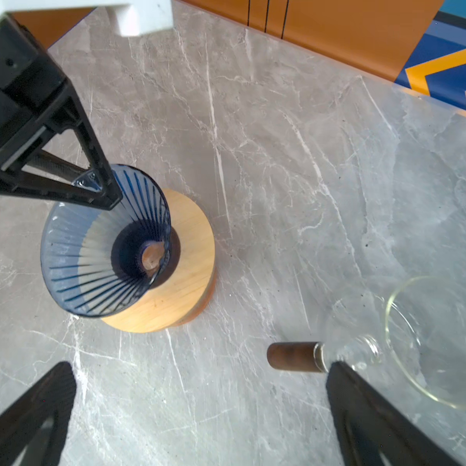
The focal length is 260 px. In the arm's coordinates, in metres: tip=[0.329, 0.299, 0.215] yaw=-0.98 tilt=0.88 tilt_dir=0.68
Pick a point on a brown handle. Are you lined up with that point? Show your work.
Brown handle: at (289, 356)
Going straight down, the gripper lands at: (223, 355)
Error right in the picture ≈ 0.057 m
Error up in the picture ≈ 0.000 m
Picture right, in the arm's axes = (cos(yaw), sin(yaw)) = (cos(-0.98), sin(-0.98)) = (0.557, -0.830)
Picture up, in the arm's axes = (-sin(yaw), cos(yaw)) = (0.830, 0.557)
Move = error right × picture right + error up × picture up = 0.057 × (0.557, -0.830) + 0.000 × (0.830, 0.557) = (0.032, -0.047) m
New position = tip + move = (0.329, 0.299) + (0.032, -0.047) = (0.361, 0.252) m
Distance to move = √(0.032² + (-0.047)²) = 0.057 m
Lined up (within 0.02 m)? 0.057 ≥ 0.02, so no
